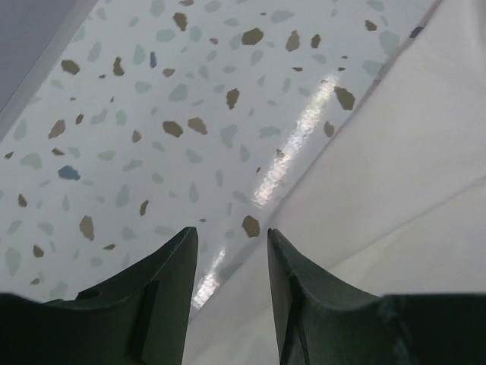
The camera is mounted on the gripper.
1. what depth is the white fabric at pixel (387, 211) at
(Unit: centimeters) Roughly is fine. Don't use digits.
twenty-five centimetres
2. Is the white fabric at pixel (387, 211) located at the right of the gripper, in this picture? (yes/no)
yes
